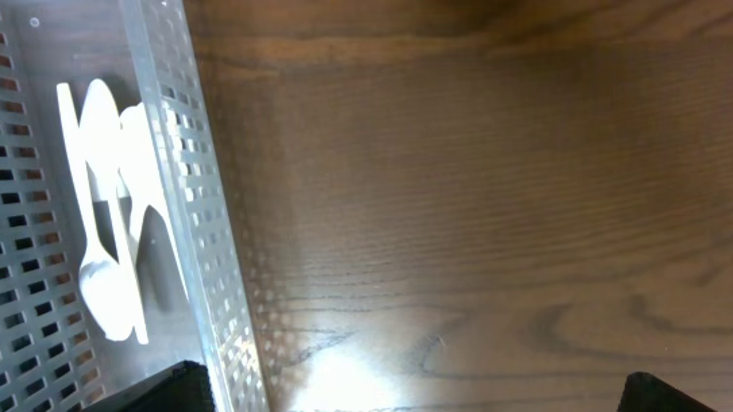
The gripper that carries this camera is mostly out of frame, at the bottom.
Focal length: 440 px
Straight-line range from the fingertips to the white plastic spoon @ (99, 268): 277 mm.
Viewed through the wrist-mounted camera, the white perforated container @ (69, 41) is displaced vertically from the gripper's boresight by 72 mm up.
The arm's lateral step to align the jaws with the white perforated container @ (69, 41) is 215 mm left.
The axial distance from the jaws to the white perforated container @ (69, 41) is 224 mm.
